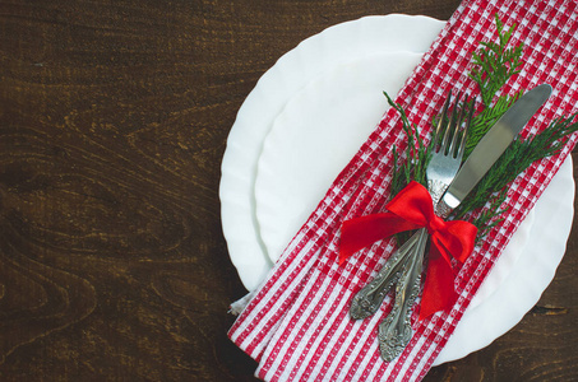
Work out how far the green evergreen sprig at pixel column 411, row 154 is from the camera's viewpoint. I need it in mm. 541 mm from the camera.
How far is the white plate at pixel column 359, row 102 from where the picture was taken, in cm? The depth is 56.0 cm.
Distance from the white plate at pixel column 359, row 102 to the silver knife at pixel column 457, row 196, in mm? 106 mm
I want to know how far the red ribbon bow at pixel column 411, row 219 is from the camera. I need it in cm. I'd estimate 51.6 cm.
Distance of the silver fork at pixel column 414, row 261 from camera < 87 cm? yep
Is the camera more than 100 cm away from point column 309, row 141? nope
